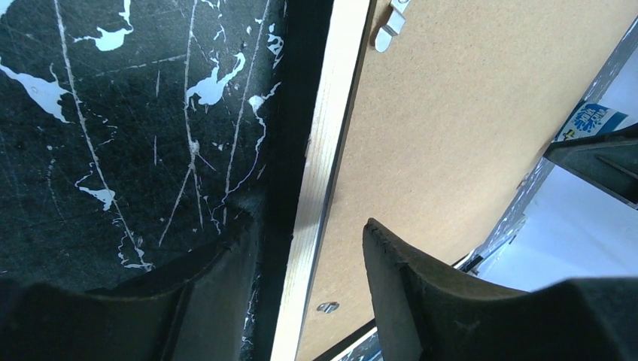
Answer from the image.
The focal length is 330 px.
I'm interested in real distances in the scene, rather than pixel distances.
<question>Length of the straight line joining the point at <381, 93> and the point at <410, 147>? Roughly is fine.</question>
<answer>2 inches.</answer>
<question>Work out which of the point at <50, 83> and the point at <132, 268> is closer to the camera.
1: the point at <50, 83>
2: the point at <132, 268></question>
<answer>1</answer>
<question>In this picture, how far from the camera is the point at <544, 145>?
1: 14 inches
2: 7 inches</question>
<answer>1</answer>
